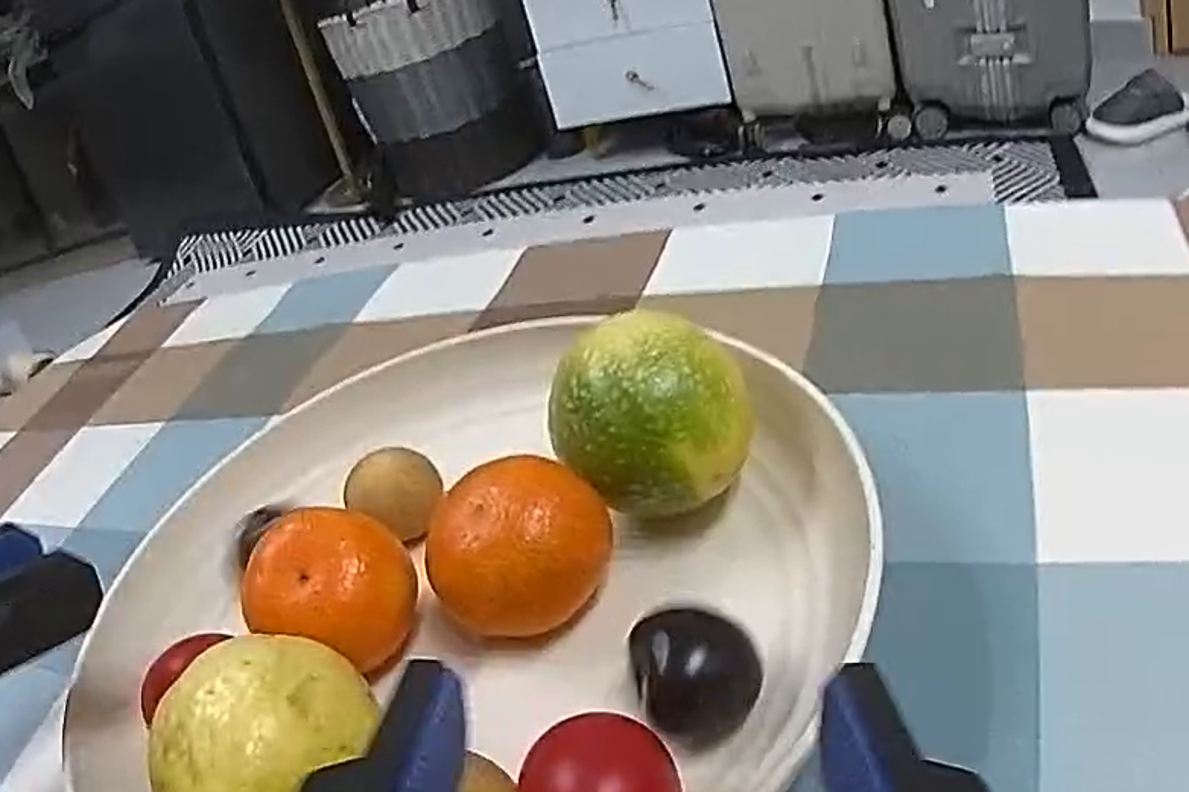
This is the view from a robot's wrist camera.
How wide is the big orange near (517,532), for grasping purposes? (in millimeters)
Roughly 43 millimeters.
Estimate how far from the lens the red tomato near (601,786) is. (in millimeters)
Roughly 154 millimeters from the viewpoint.
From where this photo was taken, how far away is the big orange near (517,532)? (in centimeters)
Around 20.5 centimeters.
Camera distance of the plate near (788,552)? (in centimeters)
Close to 22.0 centimeters.
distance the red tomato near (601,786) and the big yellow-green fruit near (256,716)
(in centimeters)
Somewhere around 6.5 centimeters.
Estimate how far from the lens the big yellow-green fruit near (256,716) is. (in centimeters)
It's about 15.7 centimeters away.
